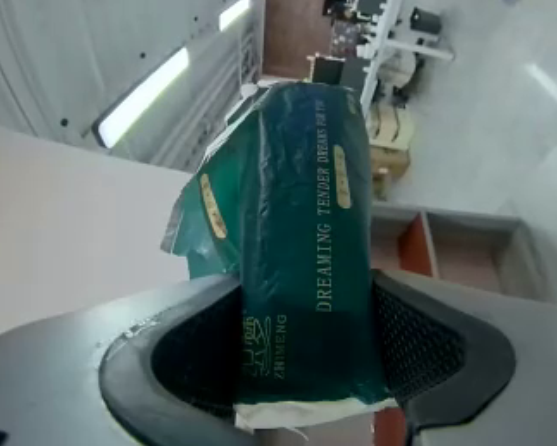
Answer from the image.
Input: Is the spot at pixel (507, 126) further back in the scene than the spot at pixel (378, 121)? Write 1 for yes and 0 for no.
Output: 0
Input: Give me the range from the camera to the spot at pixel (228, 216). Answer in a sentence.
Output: The spot at pixel (228, 216) has a depth from the camera of 0.118 m.
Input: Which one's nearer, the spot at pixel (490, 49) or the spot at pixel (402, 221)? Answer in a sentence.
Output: Of the spot at pixel (402, 221) and the spot at pixel (490, 49), the one nearer the lens is the spot at pixel (402, 221).
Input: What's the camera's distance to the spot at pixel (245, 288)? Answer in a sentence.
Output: The spot at pixel (245, 288) is at a depth of 0.102 m.
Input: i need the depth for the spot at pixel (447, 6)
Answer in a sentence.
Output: The spot at pixel (447, 6) lies at roughly 1.635 m from the camera.
